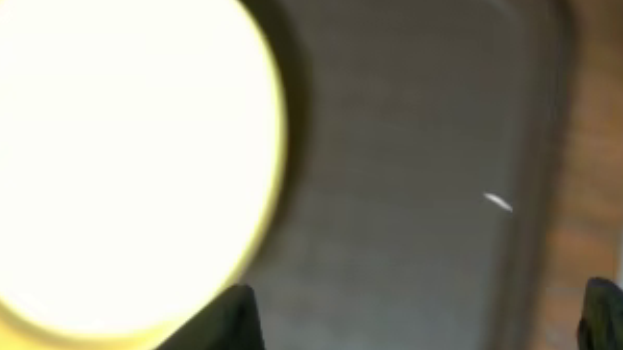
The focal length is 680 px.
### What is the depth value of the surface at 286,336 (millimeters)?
287 mm

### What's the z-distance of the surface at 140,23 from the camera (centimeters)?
32.4 cm

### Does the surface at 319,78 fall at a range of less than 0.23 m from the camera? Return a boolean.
false

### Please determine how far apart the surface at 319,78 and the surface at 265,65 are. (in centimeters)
2.4 cm

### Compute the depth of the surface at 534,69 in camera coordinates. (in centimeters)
26.5 cm

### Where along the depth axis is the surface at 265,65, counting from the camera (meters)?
0.298 m

